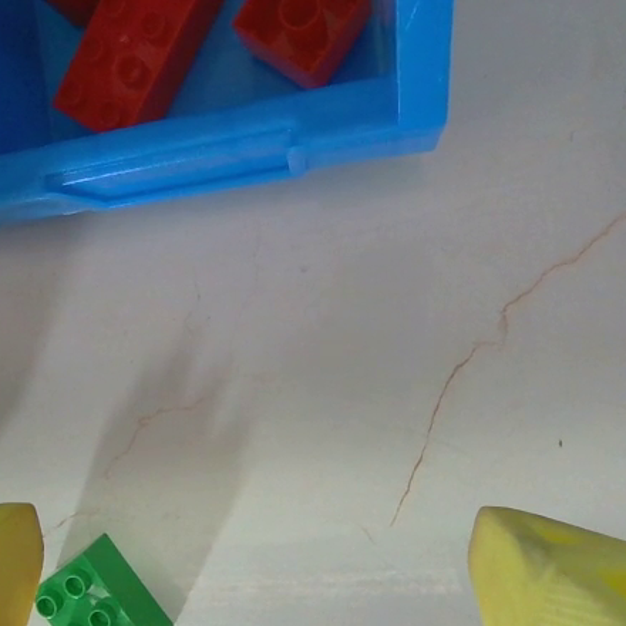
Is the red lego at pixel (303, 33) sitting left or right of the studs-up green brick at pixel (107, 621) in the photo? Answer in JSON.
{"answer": "right"}
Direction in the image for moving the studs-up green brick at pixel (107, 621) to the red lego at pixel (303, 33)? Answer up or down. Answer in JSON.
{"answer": "up"}
